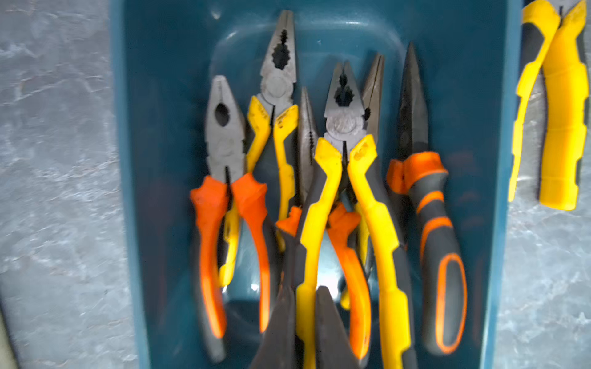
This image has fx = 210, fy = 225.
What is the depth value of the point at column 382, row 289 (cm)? 8.5
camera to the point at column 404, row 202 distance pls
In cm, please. 11.5
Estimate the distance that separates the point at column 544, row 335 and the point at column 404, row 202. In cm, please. 17.7
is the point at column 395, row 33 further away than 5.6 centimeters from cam Yes
